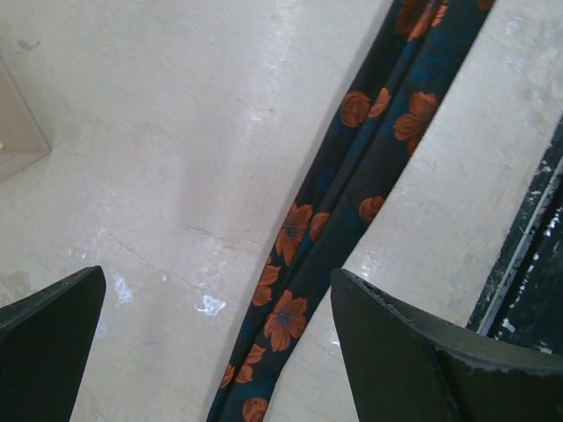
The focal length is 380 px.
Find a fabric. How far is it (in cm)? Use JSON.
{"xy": [427, 34], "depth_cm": 24.5}
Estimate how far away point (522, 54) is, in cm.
24.8
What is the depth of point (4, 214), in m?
0.290
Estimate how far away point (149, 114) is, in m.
0.272
